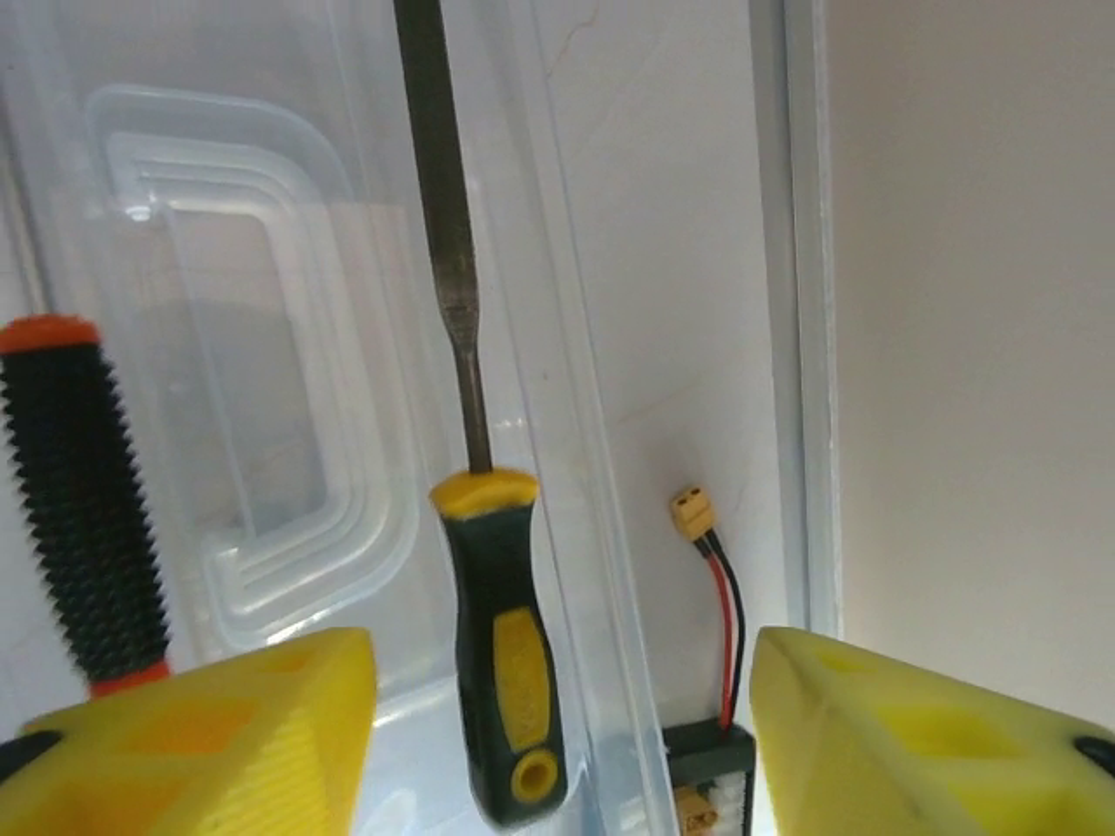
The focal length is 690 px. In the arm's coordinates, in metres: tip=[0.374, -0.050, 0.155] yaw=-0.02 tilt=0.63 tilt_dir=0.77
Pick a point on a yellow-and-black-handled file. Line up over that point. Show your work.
Yellow-and-black-handled file: at (497, 662)
Where the gripper would land: (506, 619)
Offset right in the picture ≈ -0.002 m
Offset up in the picture ≈ -0.007 m
Picture right, in the arm's axes = (cos(yaw), sin(yaw)) = (cos(-0.02), sin(-0.02)) = (1.000, -0.020)
Picture up, in the arm's axes = (-sin(yaw), cos(yaw)) = (0.020, 1.000)
Move = offset right × picture right + offset up × picture up = -0.002 × (1.000, -0.020) + (-0.007) × (0.020, 1.000) = (-0.002, -0.007) m
New position = tip + move = (0.374, -0.050) + (-0.002, -0.007) = (0.372, -0.057) m
Distance to move = √((-0.002)² + (-0.007)²) = 0.007 m
Lined up to begin with (within 0.02 m)? 0.007 < 0.02, so yes
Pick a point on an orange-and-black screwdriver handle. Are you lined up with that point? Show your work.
Orange-and-black screwdriver handle: at (79, 505)
Where the gripper would land: (506, 619)
Offset right in the picture ≈ -0.058 m
Offset up in the picture ≈ 0.022 m
Picture right, in the arm's axes = (cos(yaw), sin(yaw)) = (cos(-0.02), sin(-0.02)) = (1.000, -0.020)
Picture up, in the arm's axes = (-sin(yaw), cos(yaw)) = (0.020, 1.000)
Move = offset right × picture right + offset up × picture up = -0.058 × (1.000, -0.020) + 0.022 × (0.020, 1.000) = (-0.058, 0.023) m
New position = tip + move = (0.374, -0.050) + (-0.058, 0.023) = (0.316, -0.027) m
Distance to move = √((-0.058)² + 0.023²) = 0.062 m
Lined up (within 0.02 m)? 0.062 ≥ 0.02, so no
